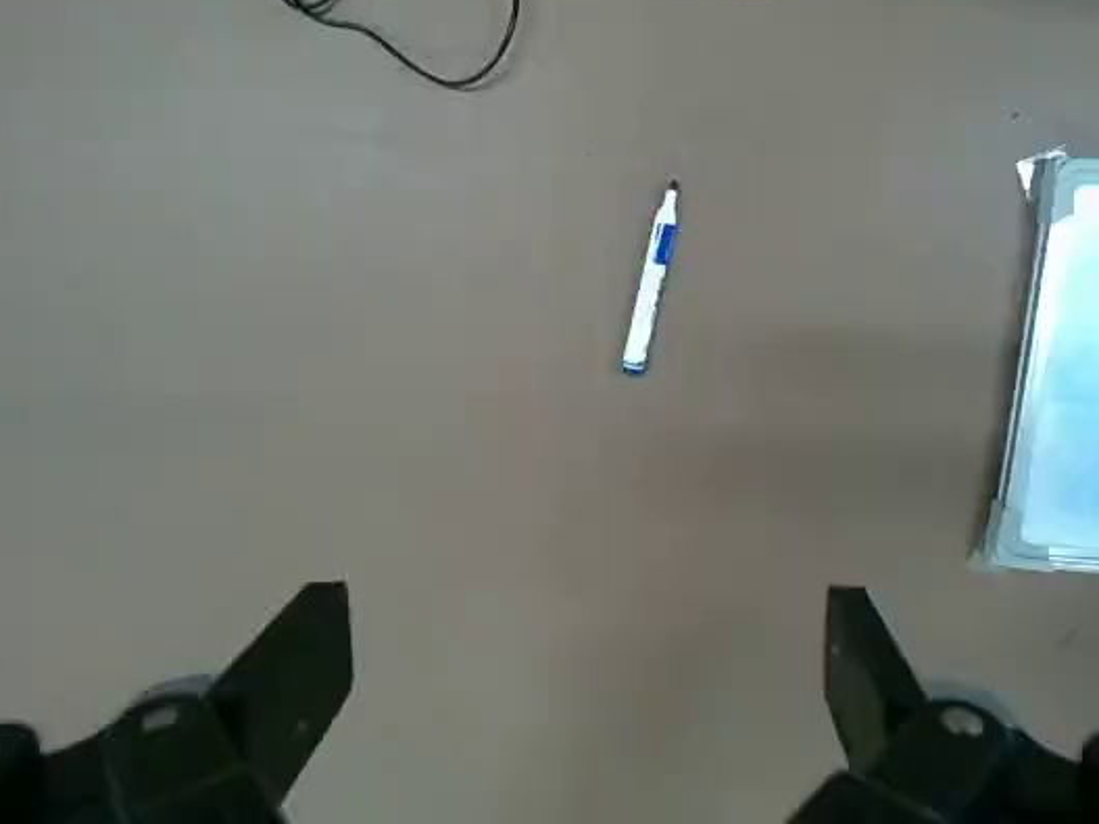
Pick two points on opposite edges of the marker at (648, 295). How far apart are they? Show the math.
Real size ~ 13.6 cm
Edges: (631, 375), (675, 181)
Size in pixels = sqrt((675 - 631)**2 + (375 - 181)**2) = 199 px
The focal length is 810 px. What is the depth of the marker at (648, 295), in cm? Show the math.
Distance = focal length * real size / size in pixels = 810 * 13.6 / 199 = 55.4 cm
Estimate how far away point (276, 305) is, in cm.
56.3
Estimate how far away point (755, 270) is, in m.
0.568
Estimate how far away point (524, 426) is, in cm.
57.6
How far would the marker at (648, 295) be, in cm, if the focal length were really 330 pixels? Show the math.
Distance = focal length * real size / size in pixels = 330 * 13.6 / 199 = 22.6 cm
